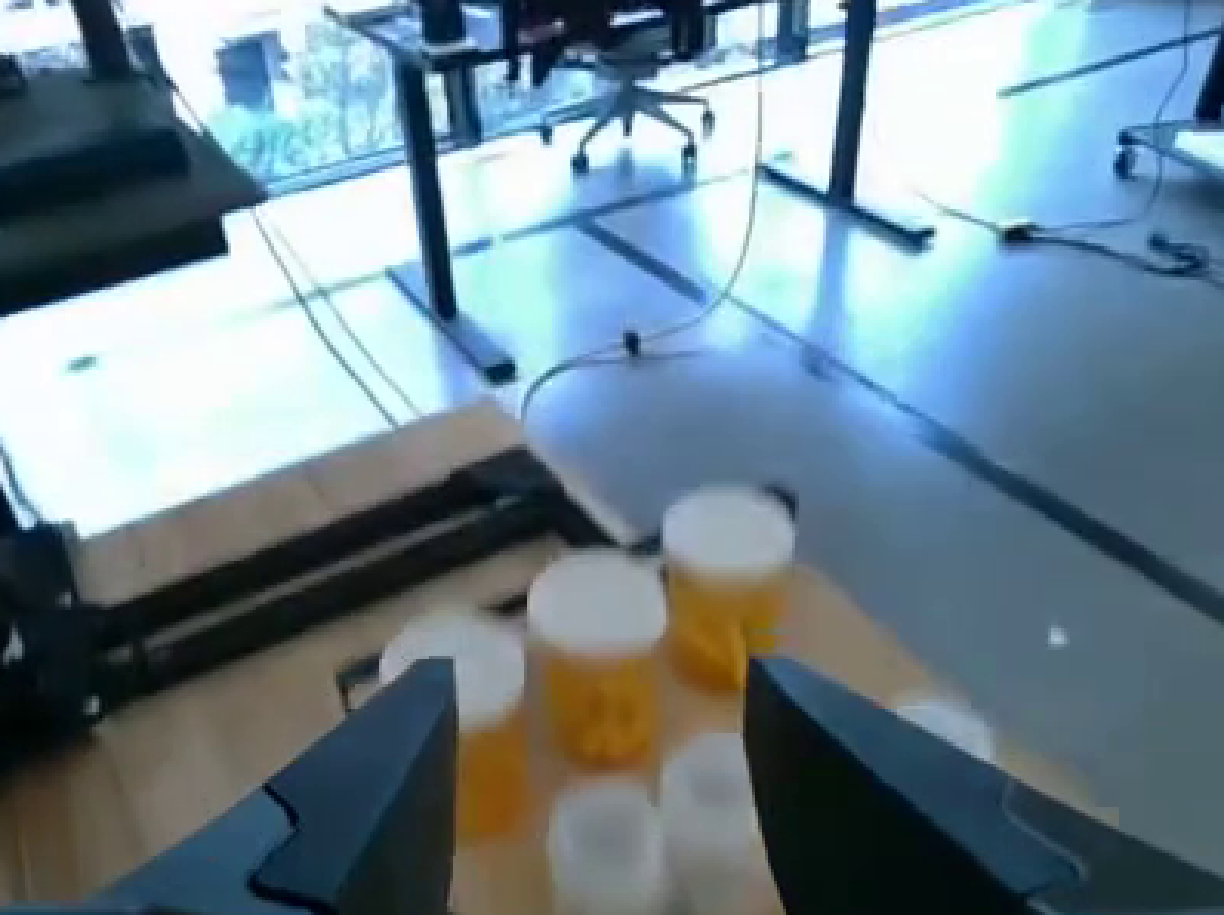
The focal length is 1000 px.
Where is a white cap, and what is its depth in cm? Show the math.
Location: (596, 589)
Edges: (528, 603), (664, 603)
Size in pixels = 664 − 528 = 136 px
True size ≈ 4.4 cm
Distance from the camera = focal length × true size / size in pixels = 1000 × 4.4 / 136 = 32.4 cm
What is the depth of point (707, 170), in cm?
348.1
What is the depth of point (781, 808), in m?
0.09
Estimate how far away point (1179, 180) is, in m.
3.11
